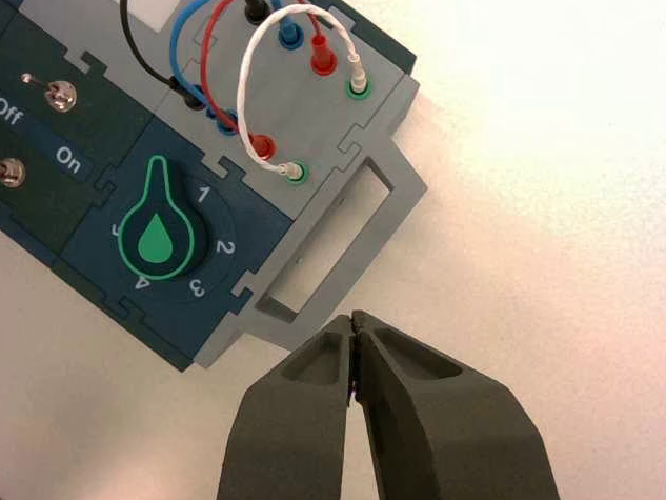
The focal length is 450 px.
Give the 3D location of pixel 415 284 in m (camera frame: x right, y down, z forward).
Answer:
(0.060, 0.026, 0.332)

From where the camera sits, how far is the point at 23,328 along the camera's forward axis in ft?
1.149

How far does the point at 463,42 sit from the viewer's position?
319mm

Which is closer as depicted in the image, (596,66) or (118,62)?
(118,62)

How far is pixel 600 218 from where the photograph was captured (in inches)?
12.67

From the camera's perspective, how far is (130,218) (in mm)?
228

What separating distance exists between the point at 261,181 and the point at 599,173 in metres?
0.241

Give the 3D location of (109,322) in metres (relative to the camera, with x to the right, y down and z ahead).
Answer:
(-0.176, 0.057, 0.346)

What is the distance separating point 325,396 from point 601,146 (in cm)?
32.0

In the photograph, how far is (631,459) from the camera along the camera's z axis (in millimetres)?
331

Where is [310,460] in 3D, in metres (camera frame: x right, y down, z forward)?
(-0.004, 0.033, 0.069)

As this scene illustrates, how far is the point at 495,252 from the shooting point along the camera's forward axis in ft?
1.074

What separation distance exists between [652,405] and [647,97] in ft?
0.724

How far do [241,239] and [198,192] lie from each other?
36 millimetres

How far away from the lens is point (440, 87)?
0.322 m

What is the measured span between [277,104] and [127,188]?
96 mm

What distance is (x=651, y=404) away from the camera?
32.8 centimetres

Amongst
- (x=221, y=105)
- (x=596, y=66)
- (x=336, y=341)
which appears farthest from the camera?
(x=596, y=66)

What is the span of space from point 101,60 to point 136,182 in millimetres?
70

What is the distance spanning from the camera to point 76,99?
24.7cm

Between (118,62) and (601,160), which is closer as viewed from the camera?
(118,62)

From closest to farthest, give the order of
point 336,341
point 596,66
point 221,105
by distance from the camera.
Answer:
point 336,341 → point 221,105 → point 596,66

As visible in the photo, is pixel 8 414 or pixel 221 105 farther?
pixel 8 414
